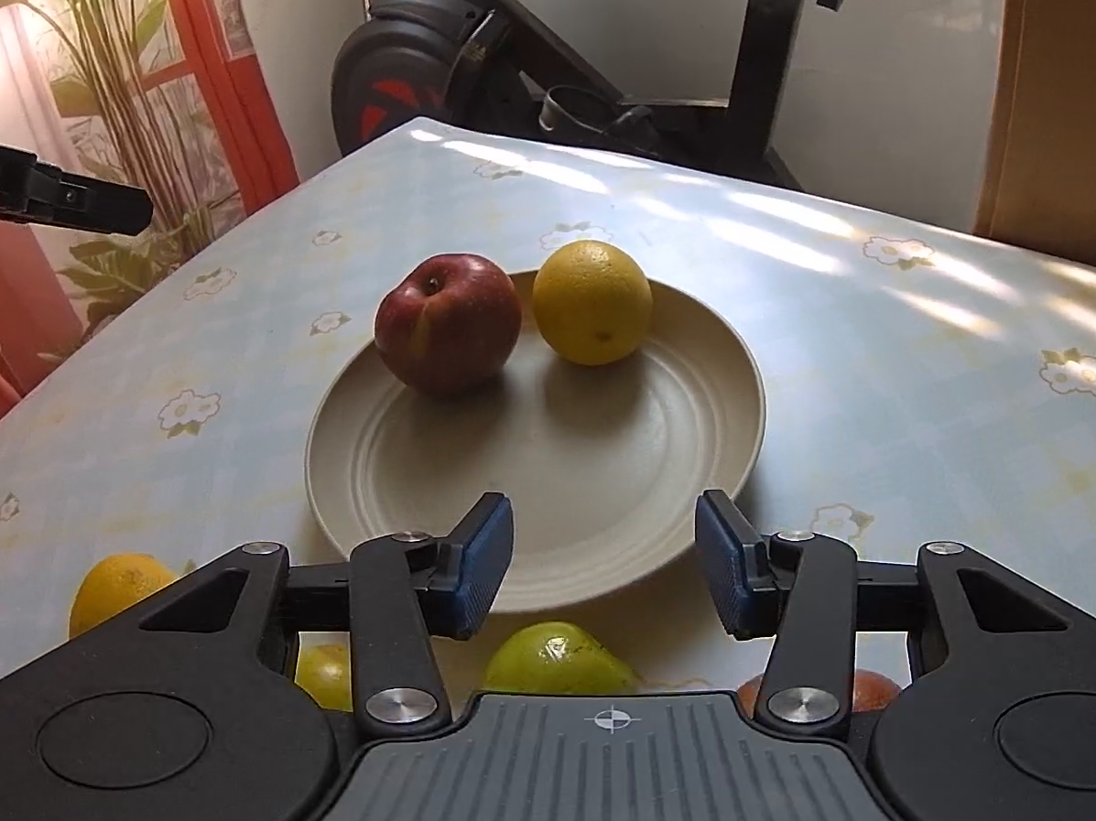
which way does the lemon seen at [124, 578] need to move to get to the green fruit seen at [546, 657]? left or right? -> Right.
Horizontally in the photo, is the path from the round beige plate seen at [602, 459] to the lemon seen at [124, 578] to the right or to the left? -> Left.
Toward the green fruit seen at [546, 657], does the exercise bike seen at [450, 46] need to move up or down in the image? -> Down.
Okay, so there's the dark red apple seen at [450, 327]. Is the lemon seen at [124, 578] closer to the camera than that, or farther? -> Closer.
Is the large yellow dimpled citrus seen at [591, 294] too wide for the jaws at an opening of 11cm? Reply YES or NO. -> NO.
